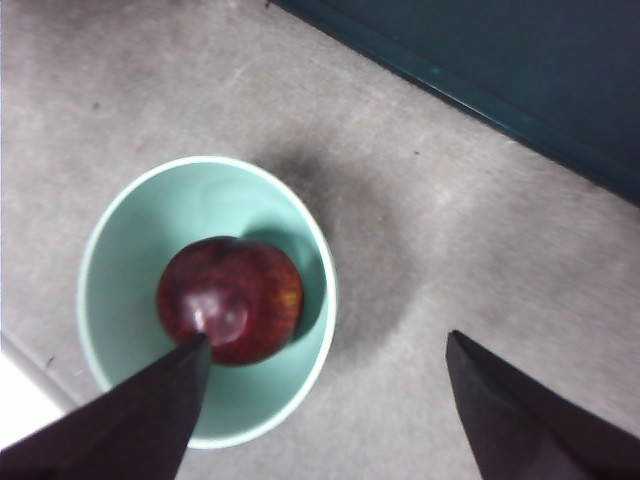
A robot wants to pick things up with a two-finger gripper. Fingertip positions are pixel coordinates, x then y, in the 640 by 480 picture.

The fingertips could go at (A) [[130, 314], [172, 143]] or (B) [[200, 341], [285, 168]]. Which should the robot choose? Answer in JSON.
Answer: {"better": "B", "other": "finger_hits_object"}

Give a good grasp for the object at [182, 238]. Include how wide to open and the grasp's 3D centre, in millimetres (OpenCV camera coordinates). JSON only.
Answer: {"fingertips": [[204, 343], [248, 156]], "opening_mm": 90, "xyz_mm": [-47, 5, 211]}

